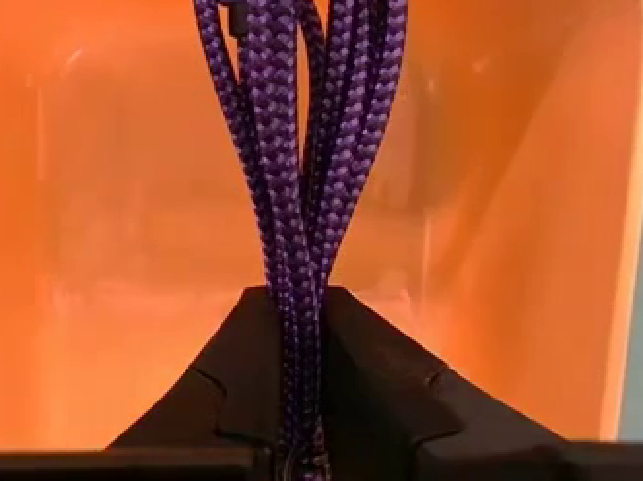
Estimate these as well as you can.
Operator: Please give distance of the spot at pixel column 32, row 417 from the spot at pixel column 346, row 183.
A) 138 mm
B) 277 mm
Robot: A
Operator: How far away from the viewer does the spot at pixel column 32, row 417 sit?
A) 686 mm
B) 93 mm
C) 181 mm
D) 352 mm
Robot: C
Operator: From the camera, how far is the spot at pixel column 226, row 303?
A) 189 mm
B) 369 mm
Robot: A
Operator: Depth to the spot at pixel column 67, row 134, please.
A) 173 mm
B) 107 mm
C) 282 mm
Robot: A
